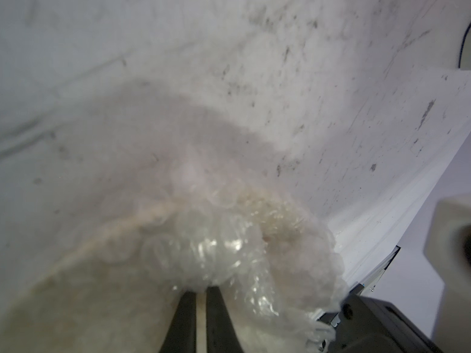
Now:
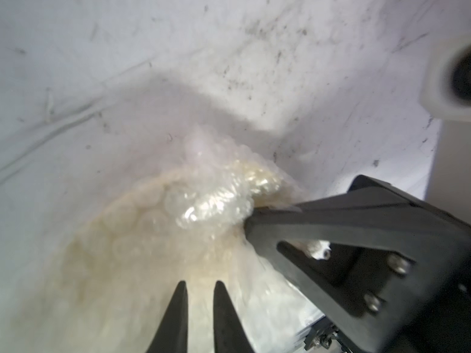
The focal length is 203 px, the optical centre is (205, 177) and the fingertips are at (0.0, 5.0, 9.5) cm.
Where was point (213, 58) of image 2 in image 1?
[209, 54]
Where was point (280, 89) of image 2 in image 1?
[286, 93]
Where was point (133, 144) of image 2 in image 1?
[105, 170]
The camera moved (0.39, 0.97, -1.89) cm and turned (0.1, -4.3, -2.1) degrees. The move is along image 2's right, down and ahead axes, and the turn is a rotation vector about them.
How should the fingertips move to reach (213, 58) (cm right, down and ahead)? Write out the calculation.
Match in image 1: (209, 54)
Lens distortion: small
Without the rotation = (209, 54) rotated by (-0.1, 4.3, 2.1) degrees = (229, 54)
Disparity in x = 229 - 213 = 16 px
Pixels from centre = 229 - 205 = 24 px
Depth = (focal length * move right - pixels from centre * move ahead) / disparity = (203 * 0.39 - 24 * (-1.89)) / 16 = (79.17 - (-45.36)) / 16 = 124.53 / 16 = 7.8 cm
Right of the camera ≈ 0.3 cm
Down from the camera ≈ -4.3 cm
From the fingertips = (right, down, depth) - fingertips = (0.3, -4.3, 7.8) - (0.0, 5.0, 9.5) = (0.3, -9.3, -1.7) cm
If I closed now, would that point be between the fingertips? no
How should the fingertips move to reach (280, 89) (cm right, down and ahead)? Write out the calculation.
Match in image 1: (286, 93)
Lens distortion: small
Without the rotation = (286, 93) rotated by (-0.1, 4.3, 2.1) degrees = (307, 94)
Disparity in x = 307 - 280 = 27 px
Pixels from centre = 307 - 205 = 102 px
Depth = (focal length * move right - pixels from centre * move ahead) / disparity = (203 * 0.39 - 102 * (-1.89)) / 27 = (79.17 - (-192.78)) / 27 = 271.95 / 27 = 10.1 cm
Right of the camera ≈ 3.7 cm
Down from the camera ≈ -4.1 cm
From the fingertips = (right, down, depth) - fingertips = (3.7, -4.1, 10.1) - (0.0, 5.0, 9.5) = (3.7, -9.1, 0.6) cm
If I closed now, would that point be between the fingertips? no
